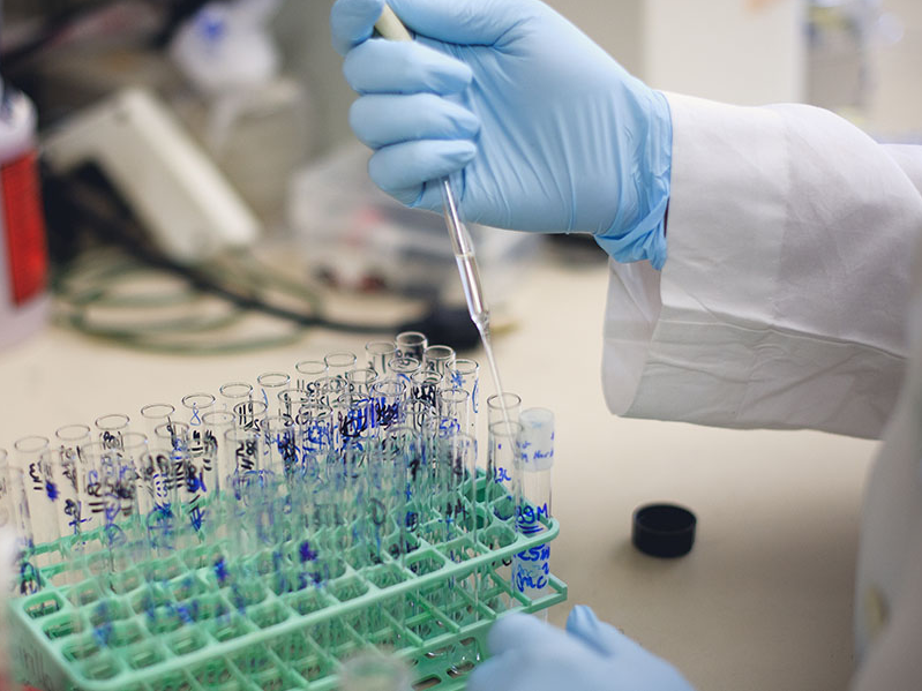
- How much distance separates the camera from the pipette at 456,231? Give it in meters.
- Looks like 0.898m.
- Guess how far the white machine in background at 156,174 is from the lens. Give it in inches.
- It's about 49.4in away.
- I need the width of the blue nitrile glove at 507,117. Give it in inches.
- It's about 4.6in across.
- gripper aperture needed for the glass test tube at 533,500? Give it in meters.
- Maybe 0.016m.
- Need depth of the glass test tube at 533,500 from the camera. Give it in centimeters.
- Roughly 82.5cm.
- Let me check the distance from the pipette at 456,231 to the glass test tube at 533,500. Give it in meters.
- About 0.156m, straight-line.
